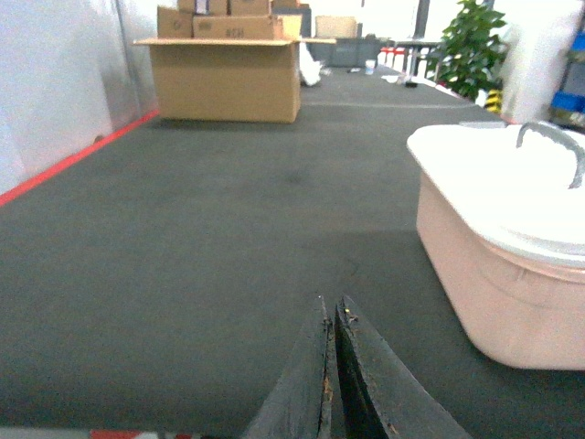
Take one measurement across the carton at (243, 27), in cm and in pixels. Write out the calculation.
Physical size ≈ 28.2 cm
Endpoints: (193, 27), (282, 27)
Size in the image = 282 − 193 = 89 px
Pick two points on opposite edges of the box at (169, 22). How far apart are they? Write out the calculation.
Physical size ≈ 11.0 cm
Endpoints: (157, 22), (191, 22)
Size in the image = 191 − 157 = 34 px
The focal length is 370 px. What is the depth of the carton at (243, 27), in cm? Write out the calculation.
Distance from the camera = focal length × physical size ÷ size in the image = 370 × 28.2 ÷ 89 = 117.2 cm
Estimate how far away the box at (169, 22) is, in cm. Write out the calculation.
Distance from the camera = focal length × physical size ÷ size in the image = 370 × 11.0 ÷ 34 = 119.7 cm
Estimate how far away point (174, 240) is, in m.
0.57
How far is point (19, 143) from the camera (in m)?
0.79
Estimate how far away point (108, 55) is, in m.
1.12
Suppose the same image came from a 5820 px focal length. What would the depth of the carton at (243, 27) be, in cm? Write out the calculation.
Distance from the camera = focal length × physical size ÷ size in the image = 5820 × 28.2 ÷ 89 = 1844.1 cm
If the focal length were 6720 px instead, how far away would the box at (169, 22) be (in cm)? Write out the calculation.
Distance from the camera = focal length × physical size ÷ size in the image = 6720 × 11.0 ÷ 34 = 2174.1 cm
